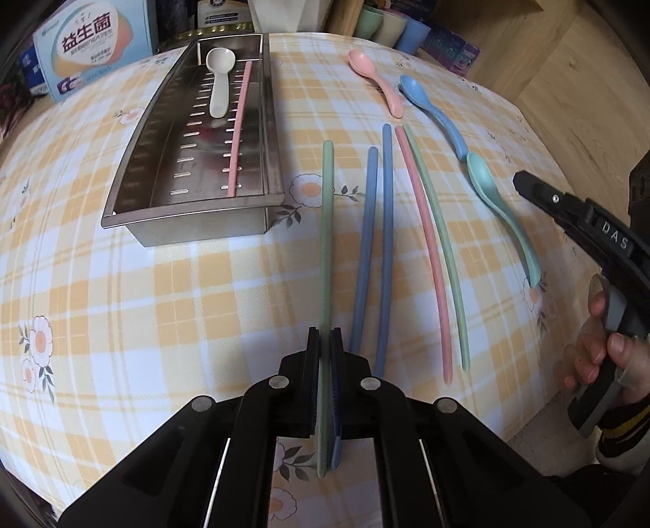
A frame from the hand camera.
1. Quick one: depth of pixel 197,274? Tell me briefly.
The scene depth at pixel 197,274 is 5.1 in.
2. Quick one: depth of pixel 166,309? Tell me briefly.
The scene depth at pixel 166,309 is 4.6 in.
3. Quick one: depth of pixel 414,102? Tell me briefly.
The scene depth at pixel 414,102 is 9.6 in.
4. Quick one: depth of pixel 343,191? Tell me briefly.
The scene depth at pixel 343,191 is 6.6 in.
5. Quick one: depth of pixel 285,150? Tell me briefly.
The scene depth at pixel 285,150 is 6.8 in.
6. Quick one: depth of pixel 205,235? Tell me briefly.
The scene depth at pixel 205,235 is 5.1 in.
7. Let me know whether pixel 321,460 is farther from the camera than 8 in.
No.
8. Quick check: how far is pixel 205,235 from pixel 414,102? Tell me briefly.
The estimated distance from pixel 414,102 to pixel 205,235 is 11.1 in.
